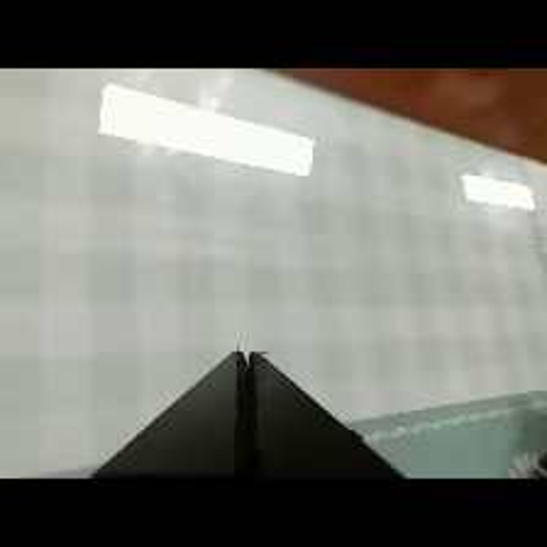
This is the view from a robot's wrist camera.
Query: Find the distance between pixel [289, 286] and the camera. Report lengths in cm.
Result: 58.9
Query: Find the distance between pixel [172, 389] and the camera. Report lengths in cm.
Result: 48.3
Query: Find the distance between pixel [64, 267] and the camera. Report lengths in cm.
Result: 45.8
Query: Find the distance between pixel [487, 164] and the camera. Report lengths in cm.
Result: 89.6
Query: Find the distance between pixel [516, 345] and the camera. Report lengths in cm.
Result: 78.5
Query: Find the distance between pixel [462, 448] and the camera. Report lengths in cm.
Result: 65.2
